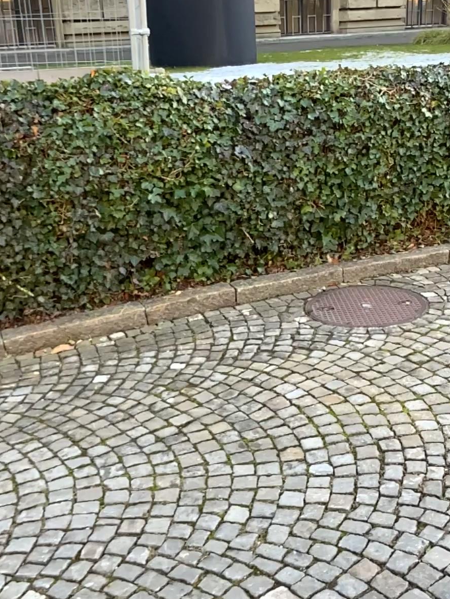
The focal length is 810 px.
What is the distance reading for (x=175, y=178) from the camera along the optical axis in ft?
16.4

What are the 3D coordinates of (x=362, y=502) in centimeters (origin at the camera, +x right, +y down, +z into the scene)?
(51, 75, 294)

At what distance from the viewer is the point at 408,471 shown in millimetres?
3100

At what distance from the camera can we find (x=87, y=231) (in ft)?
16.1

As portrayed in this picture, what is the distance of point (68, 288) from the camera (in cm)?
496

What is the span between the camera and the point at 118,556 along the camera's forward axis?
2785 mm

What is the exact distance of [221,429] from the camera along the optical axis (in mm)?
3584

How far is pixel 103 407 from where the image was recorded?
3.92 m

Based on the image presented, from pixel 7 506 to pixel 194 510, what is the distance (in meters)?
0.74

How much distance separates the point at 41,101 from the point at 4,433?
2.08 meters

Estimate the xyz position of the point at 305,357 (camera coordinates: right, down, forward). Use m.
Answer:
(0.42, 0.30, 4.22)

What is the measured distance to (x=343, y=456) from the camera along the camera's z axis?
3.26m

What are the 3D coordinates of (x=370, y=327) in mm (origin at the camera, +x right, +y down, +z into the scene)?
(819, 155, 4527)

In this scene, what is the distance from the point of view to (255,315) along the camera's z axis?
15.9 feet
